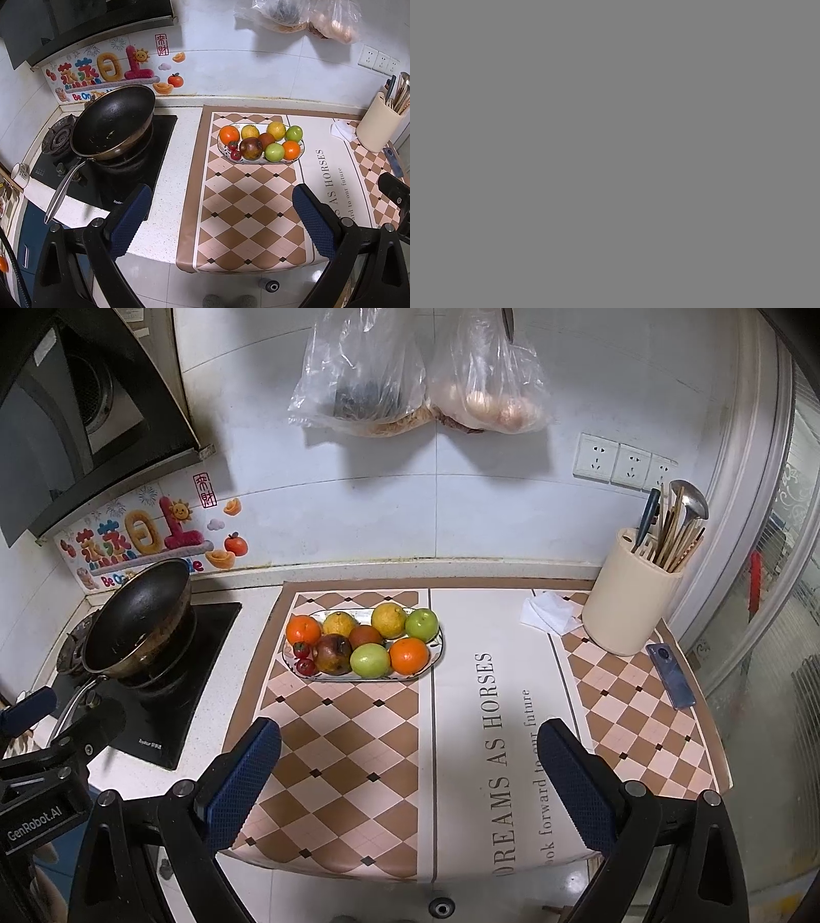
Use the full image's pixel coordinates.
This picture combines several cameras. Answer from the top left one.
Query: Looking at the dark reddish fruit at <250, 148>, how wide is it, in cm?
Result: About 6.5 centimeters
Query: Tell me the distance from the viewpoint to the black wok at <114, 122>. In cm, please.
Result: About 54.9 centimeters
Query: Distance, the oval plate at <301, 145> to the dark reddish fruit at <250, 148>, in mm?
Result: About 188 millimeters
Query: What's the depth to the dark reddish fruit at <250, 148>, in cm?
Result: About 47.4 centimeters
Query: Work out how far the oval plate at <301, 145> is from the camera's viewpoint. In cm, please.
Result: About 52.4 centimeters
